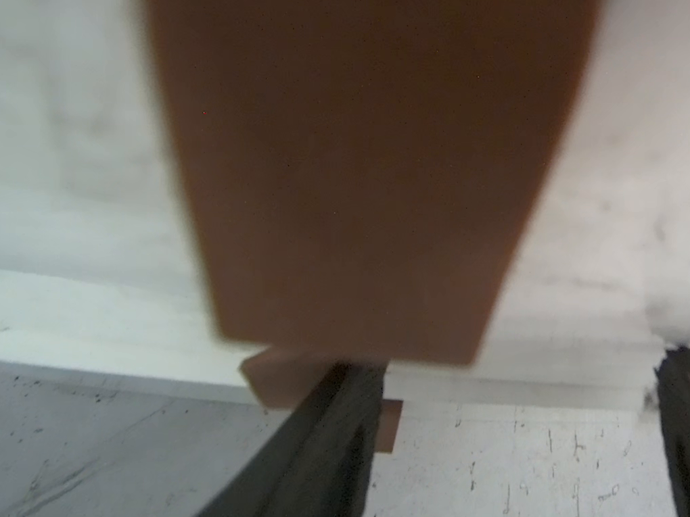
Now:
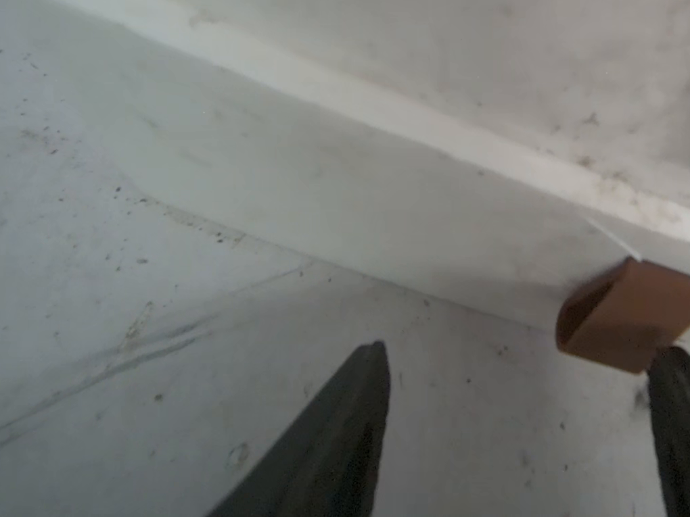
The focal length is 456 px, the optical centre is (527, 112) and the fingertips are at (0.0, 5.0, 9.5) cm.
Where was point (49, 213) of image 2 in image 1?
out of view
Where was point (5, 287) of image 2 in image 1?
out of view
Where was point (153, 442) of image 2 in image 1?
out of view
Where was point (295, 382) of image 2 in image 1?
[160, 494]
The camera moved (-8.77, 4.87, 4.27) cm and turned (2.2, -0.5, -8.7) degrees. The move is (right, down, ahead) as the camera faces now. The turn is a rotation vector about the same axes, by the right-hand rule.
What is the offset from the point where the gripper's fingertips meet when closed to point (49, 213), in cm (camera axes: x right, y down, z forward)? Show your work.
In image 1: out of view, so can't triangulate
Depth by eye ~ 11.3 cm
Right of the camera ~ -11.9 cm
Down from the camera ~ 2.3 cm
From the fingertips = (right, down, depth) - fingertips = (-11.9, 2.3, 11.3) - (0.0, 5.0, 9.5) = (-11.9, -2.7, 1.8) cm
Between the fingers? no
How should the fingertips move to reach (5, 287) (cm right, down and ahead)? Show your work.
In image 1: out of view, so can't triangulate
Depth by eye ~ 10.3 cm
Right of the camera ~ -11.8 cm
Down from the camera ~ 3.7 cm
From the fingertips = (right, down, depth) - fingertips = (-11.8, 3.7, 10.3) - (0.0, 5.0, 9.5) = (-11.8, -1.3, 0.8) cm
Between the fingers? no
